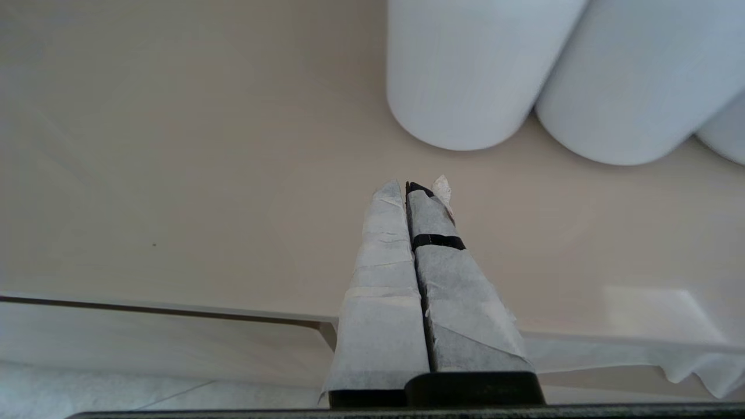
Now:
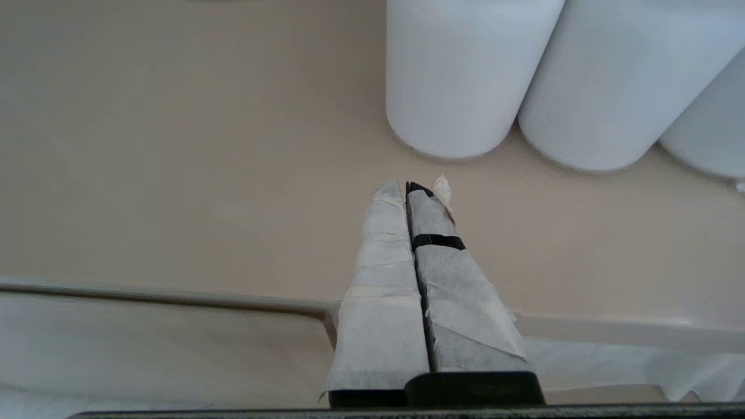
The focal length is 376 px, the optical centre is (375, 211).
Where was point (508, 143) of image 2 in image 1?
[524, 133]
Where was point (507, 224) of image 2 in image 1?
[520, 225]
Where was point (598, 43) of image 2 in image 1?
[632, 26]
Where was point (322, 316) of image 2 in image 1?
[317, 325]
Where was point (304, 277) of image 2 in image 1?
[301, 284]
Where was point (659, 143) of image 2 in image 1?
[695, 136]
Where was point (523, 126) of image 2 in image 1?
[541, 116]
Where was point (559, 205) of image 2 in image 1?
[577, 202]
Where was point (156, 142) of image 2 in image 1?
[145, 134]
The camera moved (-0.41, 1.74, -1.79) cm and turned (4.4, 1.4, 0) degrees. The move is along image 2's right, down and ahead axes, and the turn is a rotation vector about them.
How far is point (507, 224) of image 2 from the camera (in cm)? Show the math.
In image 1: (520, 225)
Lens distortion: small
Corrected for the turn = (520, 225) rotated by (-4.4, -1.4, 0) degrees = (510, 254)
Disparity in y = 254 - 224 = 30 px
Pixels from centre = 254 - 211 = 43 px
Depth = (focal length × move down - pixels from centre × move ahead) / disparity = (376 × 1.74 - 43 × (-1.79)) / 30 = (654.24 - (-76.97)) / 30 = 731.21 / 30 = 24.4 cm
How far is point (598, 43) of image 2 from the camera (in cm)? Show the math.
In image 1: (632, 26)
Lens distortion: small
Corrected for the turn = (632, 26) rotated by (-4.4, -1.4, 0) degrees = (611, 63)
Disparity in y = 63 - 43 = 20 px
Pixels from centre = 63 - 211 = -148 px
Depth = (focal length × move down - pixels from centre × move ahead) / disparity = (376 × 1.74 - (-148) × (-1.79)) / 20 = (654.24 - 264.92) / 20 = 389.32 / 20 = 19.5 cm
